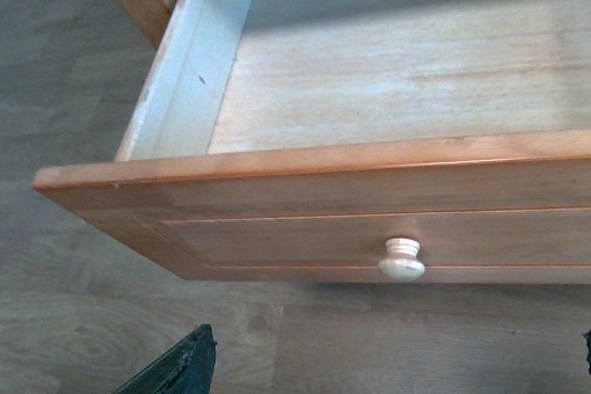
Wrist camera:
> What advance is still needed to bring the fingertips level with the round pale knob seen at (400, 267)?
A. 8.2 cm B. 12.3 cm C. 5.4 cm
B
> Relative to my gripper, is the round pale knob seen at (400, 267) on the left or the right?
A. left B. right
B
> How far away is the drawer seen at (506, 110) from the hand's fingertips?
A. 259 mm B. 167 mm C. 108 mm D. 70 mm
A
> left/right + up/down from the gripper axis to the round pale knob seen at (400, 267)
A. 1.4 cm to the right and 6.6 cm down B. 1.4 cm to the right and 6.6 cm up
A
